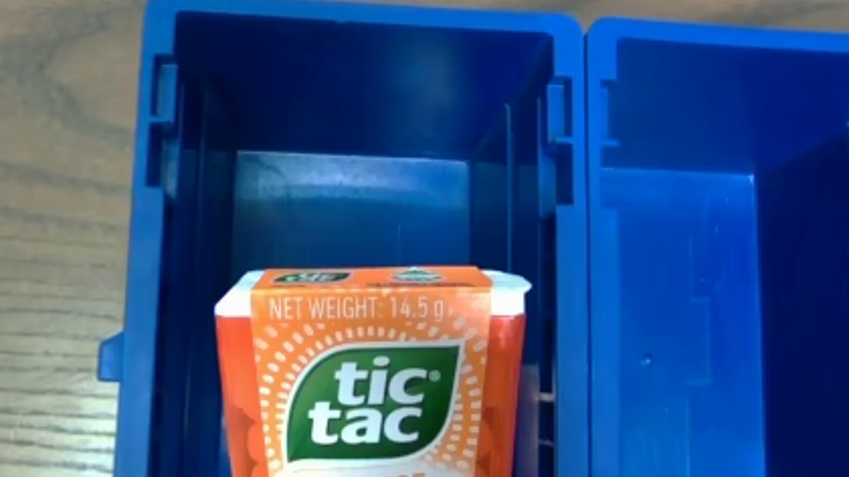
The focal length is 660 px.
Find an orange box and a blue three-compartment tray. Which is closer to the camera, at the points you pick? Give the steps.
Orange box: pixel (370, 352), depth ≈ 7.9 cm
Blue three-compartment tray: pixel (740, 188), depth ≈ 22.9 cm
Comparison: 7.9 < 22.9
Closer to the camera: orange box
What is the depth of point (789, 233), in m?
0.211
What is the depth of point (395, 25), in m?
0.149
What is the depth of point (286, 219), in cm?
22.0
